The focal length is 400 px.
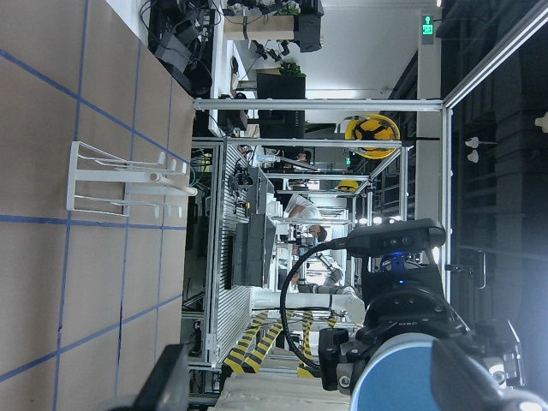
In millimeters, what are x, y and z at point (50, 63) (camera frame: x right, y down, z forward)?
(-403, -249, 700)

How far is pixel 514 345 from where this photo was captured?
0.23m

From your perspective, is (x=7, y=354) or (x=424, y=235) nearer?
(x=424, y=235)

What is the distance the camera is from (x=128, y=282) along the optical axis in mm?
987

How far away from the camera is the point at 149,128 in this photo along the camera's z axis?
1.09 m

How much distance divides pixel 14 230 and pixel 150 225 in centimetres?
50.6

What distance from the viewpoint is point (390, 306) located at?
29.9cm

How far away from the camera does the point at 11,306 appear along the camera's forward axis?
601mm

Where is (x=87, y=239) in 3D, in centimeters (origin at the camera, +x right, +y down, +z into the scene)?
(-39.3, 6.9, 81.5)

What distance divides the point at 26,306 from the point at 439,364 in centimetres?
68.6

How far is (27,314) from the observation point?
0.64 m

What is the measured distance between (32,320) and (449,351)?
705 mm

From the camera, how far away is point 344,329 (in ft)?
0.95

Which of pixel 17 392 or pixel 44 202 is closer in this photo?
pixel 17 392

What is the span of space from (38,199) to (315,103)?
1.01m

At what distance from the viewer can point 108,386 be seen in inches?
35.02

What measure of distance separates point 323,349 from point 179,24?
1408 millimetres

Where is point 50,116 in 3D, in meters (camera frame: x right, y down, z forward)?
(-0.406, -0.156, 0.705)

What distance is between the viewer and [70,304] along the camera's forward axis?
75.0 centimetres

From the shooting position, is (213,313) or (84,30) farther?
(213,313)

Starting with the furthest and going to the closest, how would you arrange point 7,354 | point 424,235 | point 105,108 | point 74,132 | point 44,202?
point 105,108, point 74,132, point 44,202, point 7,354, point 424,235

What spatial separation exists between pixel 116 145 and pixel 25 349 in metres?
0.47

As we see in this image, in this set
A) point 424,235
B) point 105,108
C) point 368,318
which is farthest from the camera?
point 105,108
